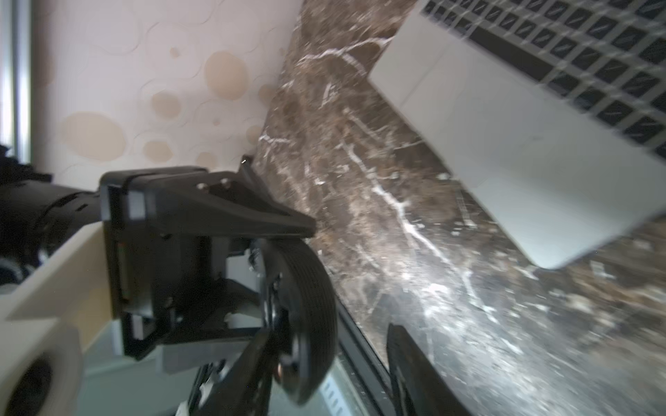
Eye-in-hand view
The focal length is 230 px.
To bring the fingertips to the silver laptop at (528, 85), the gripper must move 17.1 cm to the right, 8.5 cm up and 16.6 cm forward.
